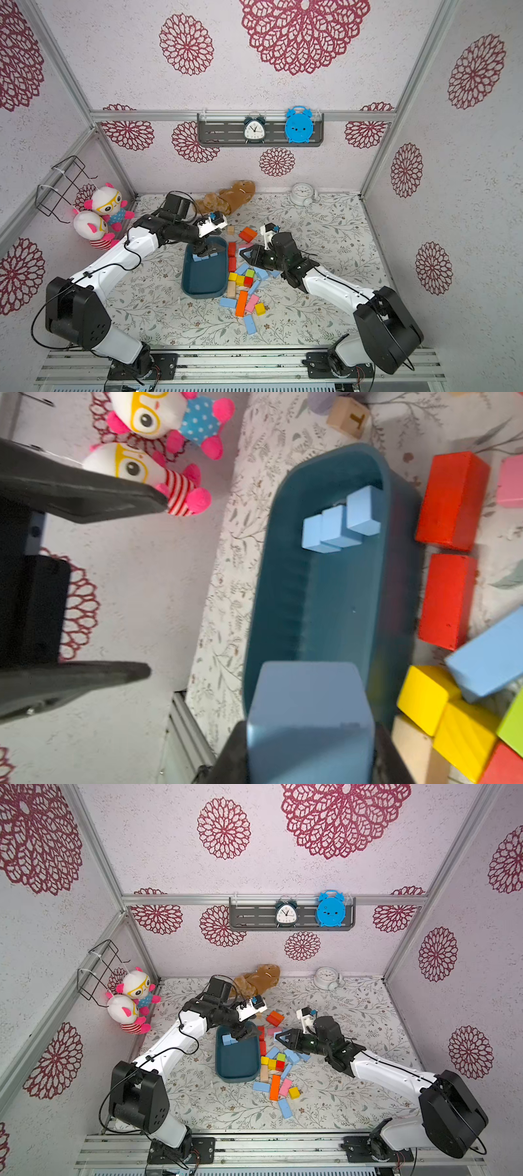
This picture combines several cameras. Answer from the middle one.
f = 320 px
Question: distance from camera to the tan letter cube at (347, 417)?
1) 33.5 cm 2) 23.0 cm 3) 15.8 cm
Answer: 1) 33.5 cm

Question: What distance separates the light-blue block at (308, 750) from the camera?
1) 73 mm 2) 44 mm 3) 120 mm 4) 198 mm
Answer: 1) 73 mm

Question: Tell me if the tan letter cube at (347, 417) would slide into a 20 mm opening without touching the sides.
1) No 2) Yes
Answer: 1) No

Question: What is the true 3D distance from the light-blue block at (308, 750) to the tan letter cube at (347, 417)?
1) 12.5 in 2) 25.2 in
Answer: 1) 12.5 in

